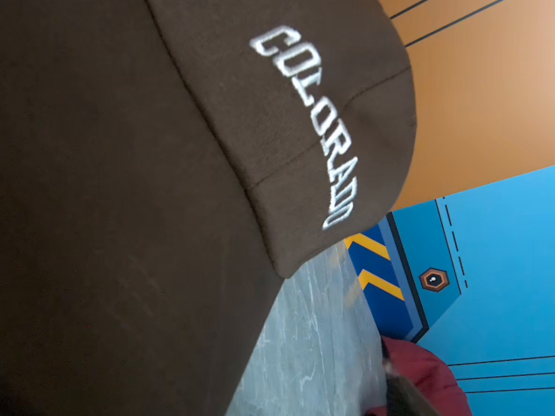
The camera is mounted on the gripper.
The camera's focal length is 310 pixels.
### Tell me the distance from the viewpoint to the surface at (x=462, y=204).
18.1 inches, roughly.

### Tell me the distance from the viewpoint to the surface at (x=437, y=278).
20.4 inches, roughly.

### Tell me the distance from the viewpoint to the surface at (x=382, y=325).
23.1 inches, roughly.

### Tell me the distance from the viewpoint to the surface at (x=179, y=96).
3.8 inches, roughly.

